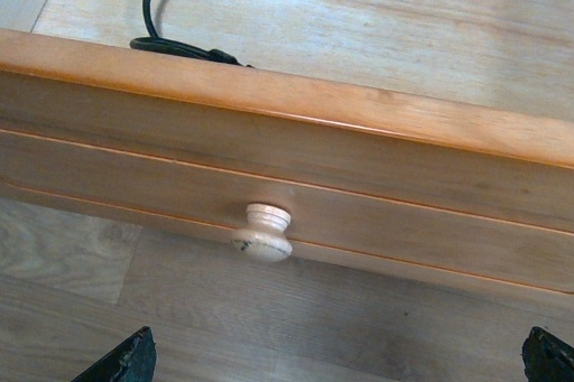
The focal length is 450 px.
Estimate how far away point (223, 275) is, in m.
0.515
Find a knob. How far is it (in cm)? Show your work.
Location: (261, 239)
Opposite edges: (261, 204), (261, 261)
Size in the image = 261 - 204 = 57 px
Actual size ≈ 2.2 cm
Depth = focal length · actual size / size in the image = 450 · 2.2 / 57 = 17.4 cm
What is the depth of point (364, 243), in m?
0.199
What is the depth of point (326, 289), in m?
0.505
